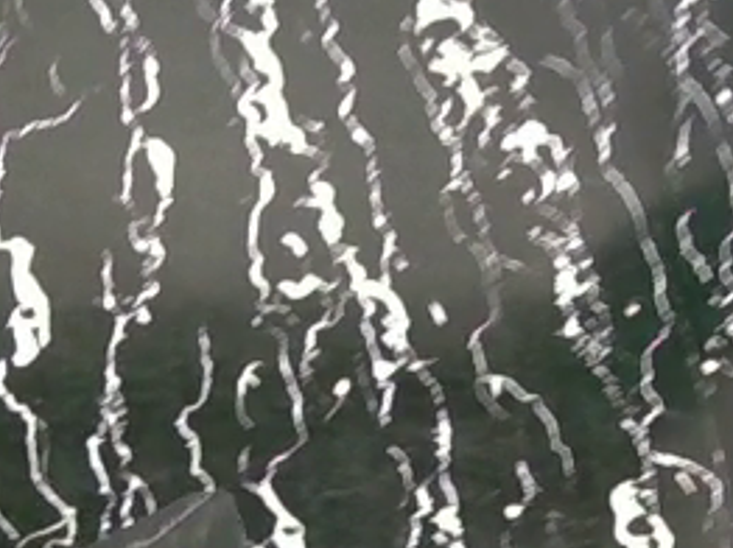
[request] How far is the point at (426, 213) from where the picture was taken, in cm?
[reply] 51.6 cm
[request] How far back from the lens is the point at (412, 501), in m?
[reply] 0.451 m
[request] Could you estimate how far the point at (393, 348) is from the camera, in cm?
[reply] 48.1 cm
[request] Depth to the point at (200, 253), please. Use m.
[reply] 0.476 m
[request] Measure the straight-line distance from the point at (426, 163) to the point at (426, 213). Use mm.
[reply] 28 mm
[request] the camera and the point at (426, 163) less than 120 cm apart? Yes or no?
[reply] yes
